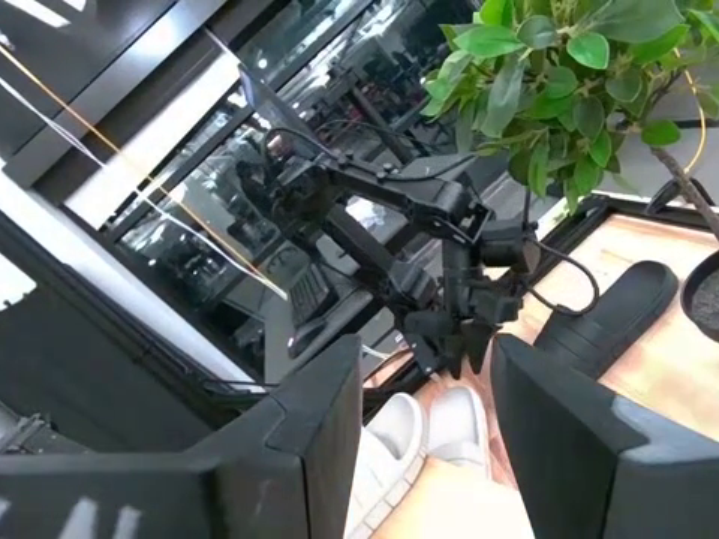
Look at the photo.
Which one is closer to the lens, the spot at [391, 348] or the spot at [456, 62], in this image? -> the spot at [456, 62]
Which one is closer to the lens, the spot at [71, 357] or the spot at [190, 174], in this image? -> the spot at [71, 357]
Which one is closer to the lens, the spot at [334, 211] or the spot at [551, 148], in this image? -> the spot at [551, 148]
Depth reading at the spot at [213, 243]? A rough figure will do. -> 158 in
